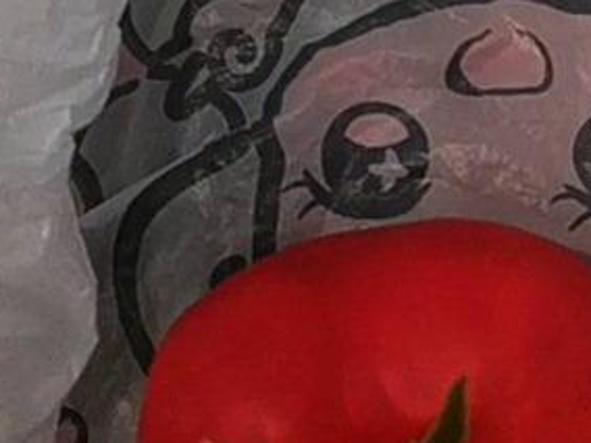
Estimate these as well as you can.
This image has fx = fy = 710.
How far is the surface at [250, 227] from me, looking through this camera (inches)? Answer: Close to 5.6 inches.
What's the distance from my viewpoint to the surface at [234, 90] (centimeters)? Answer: 14.8 centimeters, roughly.
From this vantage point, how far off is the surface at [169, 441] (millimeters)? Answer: The depth is 84 millimeters.
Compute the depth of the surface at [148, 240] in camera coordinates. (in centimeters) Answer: The camera is 14.8 centimeters from the surface at [148, 240].
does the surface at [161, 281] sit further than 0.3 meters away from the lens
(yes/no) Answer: No.
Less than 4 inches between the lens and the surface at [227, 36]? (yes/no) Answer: No.
